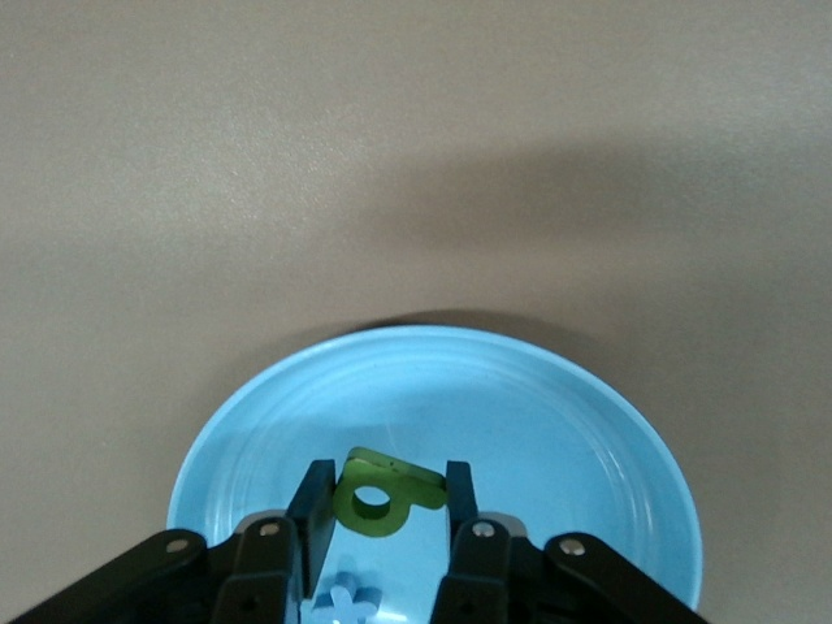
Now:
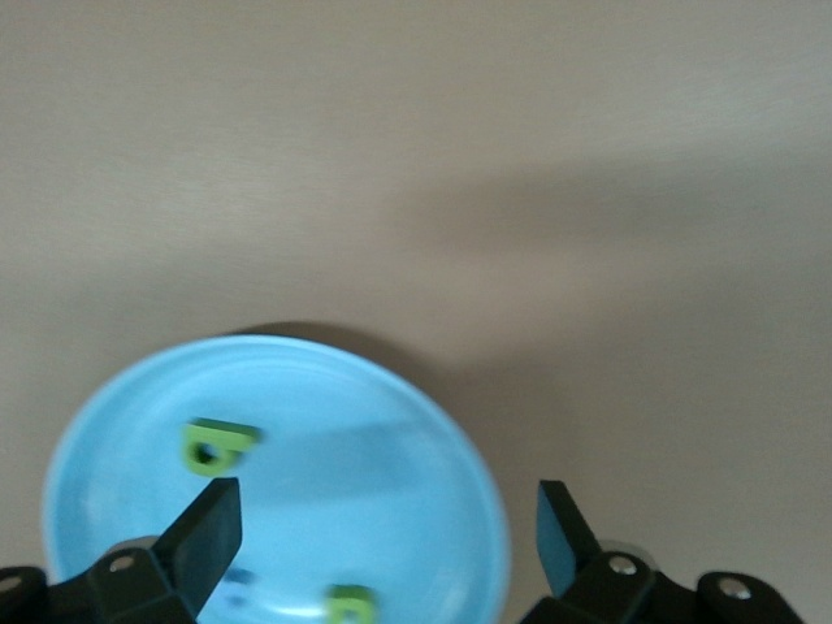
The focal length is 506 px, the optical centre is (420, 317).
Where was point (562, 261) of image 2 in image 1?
[783, 250]
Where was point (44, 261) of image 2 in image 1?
[168, 231]
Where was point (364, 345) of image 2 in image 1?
[538, 340]
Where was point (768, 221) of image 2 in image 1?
out of view
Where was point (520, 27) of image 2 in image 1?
out of view
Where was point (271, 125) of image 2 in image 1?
[453, 74]
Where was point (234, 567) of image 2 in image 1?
[362, 584]
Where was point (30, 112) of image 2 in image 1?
[165, 51]
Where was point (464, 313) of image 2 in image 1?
[659, 307]
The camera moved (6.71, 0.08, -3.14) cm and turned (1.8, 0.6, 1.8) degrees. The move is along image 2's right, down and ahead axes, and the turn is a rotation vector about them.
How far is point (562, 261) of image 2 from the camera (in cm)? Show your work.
In image 1: (783, 250)
Lens distortion: small
Corrected for the turn = (783, 250) rotated by (-1.8, -0.6, -1.8) degrees = (772, 255)
Parallax in x = 772 - 562 = 210 px
Pixels from centre = 772 - 420 = 352 px
Depth = (focal length * move right - pixels from centre * move ahead) / parallax = (506 * 6.71 - 352 * (-3.14)) / 210 = (3395.26 - (-1105.28)) / 210 = 4500.54 / 210 = 21.4 cm
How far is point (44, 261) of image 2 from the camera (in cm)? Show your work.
In image 1: (168, 231)
Lens distortion: small
Corrected for the turn = (168, 231) rotated by (-1.8, -0.6, -1.8) degrees = (160, 255)
Parallax in x = 160 - 44 = 116 px
Pixels from centre = 160 - 420 = -260 px
Depth = (focal length * move right - pixels from centre * move ahead) / parallax = (506 * 6.71 - (-260) * (-3.14)) / 116 = (3395.26 - 816.4) / 116 = 2578.86 / 116 = 22.2 cm
